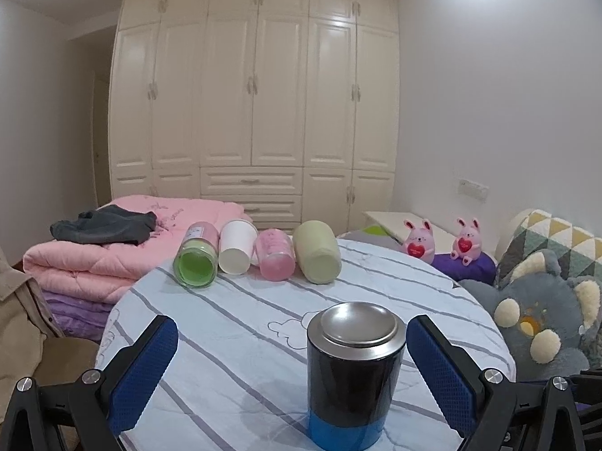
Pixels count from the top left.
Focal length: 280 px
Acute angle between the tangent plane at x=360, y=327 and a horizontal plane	3°
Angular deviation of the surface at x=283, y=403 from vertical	90°
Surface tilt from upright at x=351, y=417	4°
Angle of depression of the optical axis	17°
